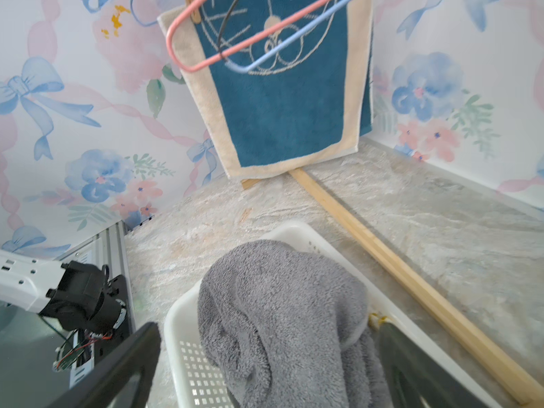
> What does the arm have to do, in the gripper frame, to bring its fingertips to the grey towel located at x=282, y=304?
0.4 in right, then 4.2 in down, then 4.2 in forward
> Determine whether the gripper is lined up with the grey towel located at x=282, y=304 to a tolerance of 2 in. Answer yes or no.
no
